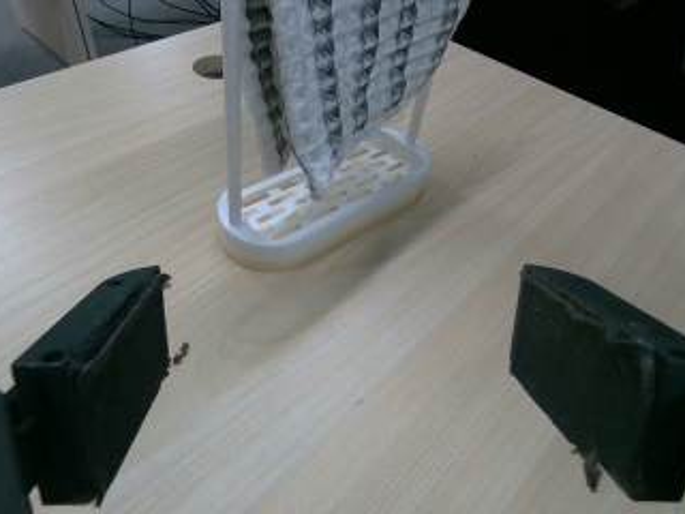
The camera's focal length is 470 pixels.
Camera distance of the surface at (422, 131)?
a: 417 mm b: 825 mm c: 1631 mm
Answer: a
Camera distance of the surface at (658, 277)?
a: 334 mm b: 98 mm c: 222 mm d: 148 mm
Answer: a
What's the depth to the surface at (347, 442)?
a: 1234 mm b: 399 mm c: 227 mm d: 702 mm
Answer: c
